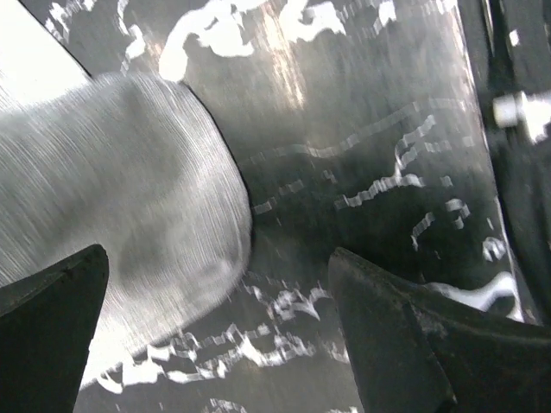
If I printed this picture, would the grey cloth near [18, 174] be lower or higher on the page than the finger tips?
higher
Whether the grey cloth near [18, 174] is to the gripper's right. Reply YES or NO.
NO
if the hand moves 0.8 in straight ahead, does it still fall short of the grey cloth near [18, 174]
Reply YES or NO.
YES
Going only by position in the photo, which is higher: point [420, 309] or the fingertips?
the fingertips
